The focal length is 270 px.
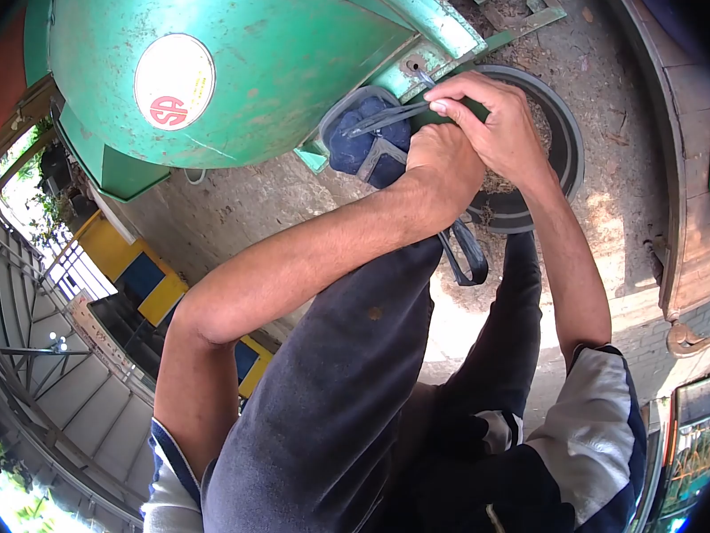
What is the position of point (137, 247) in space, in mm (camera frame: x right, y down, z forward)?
(-4162, -410, 4027)

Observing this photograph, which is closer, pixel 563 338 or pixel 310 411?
pixel 310 411

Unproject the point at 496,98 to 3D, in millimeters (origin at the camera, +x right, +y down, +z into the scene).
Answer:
(122, -144, 177)

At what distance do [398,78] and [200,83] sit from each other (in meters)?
0.191

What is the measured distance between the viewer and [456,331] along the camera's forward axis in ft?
5.817

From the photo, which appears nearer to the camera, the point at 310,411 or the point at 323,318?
the point at 310,411

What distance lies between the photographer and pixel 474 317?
1.631 m

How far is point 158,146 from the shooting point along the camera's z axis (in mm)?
177

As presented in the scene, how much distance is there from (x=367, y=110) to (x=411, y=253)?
0.149 metres

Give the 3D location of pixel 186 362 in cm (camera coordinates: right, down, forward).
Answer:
(-14.2, 8.1, 18.8)

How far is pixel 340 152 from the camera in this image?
28.4cm

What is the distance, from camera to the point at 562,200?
21.6cm

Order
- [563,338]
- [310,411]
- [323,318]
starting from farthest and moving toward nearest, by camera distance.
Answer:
[563,338]
[323,318]
[310,411]

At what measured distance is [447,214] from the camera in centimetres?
22.8

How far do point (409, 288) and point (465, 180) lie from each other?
0.117m

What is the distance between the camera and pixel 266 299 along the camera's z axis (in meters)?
0.215

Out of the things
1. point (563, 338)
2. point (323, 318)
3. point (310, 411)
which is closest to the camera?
point (310, 411)

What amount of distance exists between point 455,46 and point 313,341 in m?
0.284

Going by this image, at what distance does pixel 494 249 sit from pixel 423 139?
3.618 feet

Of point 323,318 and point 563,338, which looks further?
point 563,338

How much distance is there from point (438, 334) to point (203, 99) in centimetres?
196.9

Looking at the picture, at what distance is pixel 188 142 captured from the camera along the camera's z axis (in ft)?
0.607

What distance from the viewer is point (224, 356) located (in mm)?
216
